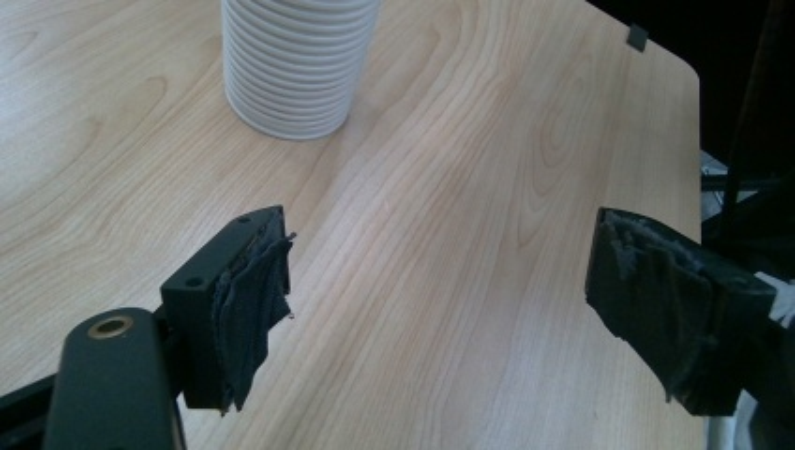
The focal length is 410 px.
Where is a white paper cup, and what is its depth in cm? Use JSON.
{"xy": [297, 42], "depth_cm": 17.7}
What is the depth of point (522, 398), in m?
0.193
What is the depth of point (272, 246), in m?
0.088
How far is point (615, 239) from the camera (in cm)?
9.1
